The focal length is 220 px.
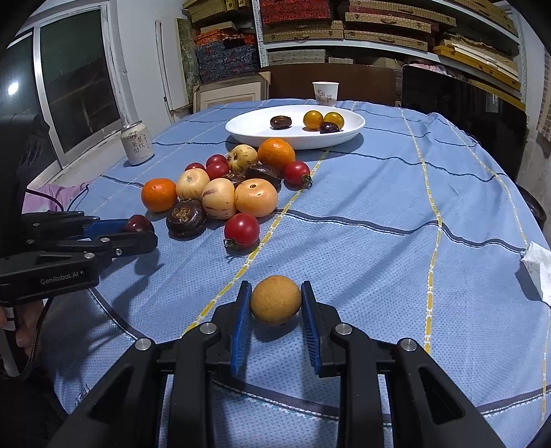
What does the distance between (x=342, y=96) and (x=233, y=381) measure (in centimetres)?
147.2

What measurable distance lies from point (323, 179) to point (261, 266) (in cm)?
14.4

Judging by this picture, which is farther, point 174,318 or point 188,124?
point 188,124

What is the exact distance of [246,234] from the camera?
0.560ft

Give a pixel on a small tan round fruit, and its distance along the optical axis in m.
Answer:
(275, 299), 0.105 m

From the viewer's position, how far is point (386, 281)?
0.138 metres

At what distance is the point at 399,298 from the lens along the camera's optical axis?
128 mm

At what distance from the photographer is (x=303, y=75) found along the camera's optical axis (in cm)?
118.5

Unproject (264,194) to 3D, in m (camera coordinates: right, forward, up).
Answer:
(-0.010, 0.200, 0.027)

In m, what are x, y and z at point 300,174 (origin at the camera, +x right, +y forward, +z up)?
(0.028, 0.239, 0.055)

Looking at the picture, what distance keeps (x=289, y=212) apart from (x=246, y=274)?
82 mm

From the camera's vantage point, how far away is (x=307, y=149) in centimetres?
33.1

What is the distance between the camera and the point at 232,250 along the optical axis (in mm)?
183

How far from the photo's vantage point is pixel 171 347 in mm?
66

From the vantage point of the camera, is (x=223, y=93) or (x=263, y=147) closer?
(x=263, y=147)

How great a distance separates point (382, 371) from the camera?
0.058m

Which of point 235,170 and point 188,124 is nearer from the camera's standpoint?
point 235,170

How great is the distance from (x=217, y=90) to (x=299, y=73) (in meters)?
0.621
